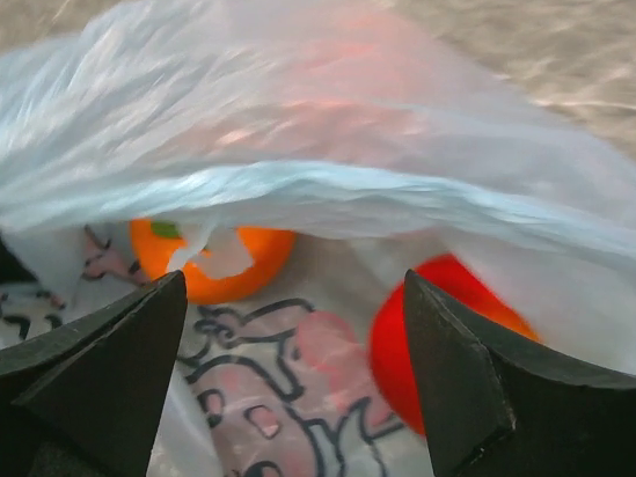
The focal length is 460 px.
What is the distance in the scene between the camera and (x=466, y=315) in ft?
0.350

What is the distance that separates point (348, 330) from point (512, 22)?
0.190 metres

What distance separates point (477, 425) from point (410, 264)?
15.5 centimetres

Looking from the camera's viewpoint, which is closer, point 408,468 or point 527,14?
point 408,468

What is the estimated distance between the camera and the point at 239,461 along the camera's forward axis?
236mm

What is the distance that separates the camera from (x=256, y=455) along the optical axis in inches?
9.25

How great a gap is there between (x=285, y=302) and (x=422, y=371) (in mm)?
128

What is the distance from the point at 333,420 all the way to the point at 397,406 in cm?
4.1

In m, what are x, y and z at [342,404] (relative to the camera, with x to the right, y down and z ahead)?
(0.012, 0.084, 0.232)

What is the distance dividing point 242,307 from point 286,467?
84mm

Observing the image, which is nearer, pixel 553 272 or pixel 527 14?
pixel 553 272

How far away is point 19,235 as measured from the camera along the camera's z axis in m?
0.195

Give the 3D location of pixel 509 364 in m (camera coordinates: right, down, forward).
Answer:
(0.032, 0.021, 0.077)

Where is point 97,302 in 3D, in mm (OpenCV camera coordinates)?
(-126, 37, 259)

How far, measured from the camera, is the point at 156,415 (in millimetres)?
124

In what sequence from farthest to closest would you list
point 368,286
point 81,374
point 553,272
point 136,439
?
1. point 368,286
2. point 553,272
3. point 136,439
4. point 81,374

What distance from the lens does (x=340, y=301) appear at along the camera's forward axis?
0.240 metres

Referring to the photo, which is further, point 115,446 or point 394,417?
point 394,417

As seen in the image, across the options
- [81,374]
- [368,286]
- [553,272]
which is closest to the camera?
[81,374]

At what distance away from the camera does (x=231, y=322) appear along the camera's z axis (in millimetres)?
248

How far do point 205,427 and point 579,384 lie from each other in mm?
221

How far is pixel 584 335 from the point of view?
0.678ft

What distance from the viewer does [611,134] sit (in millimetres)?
230
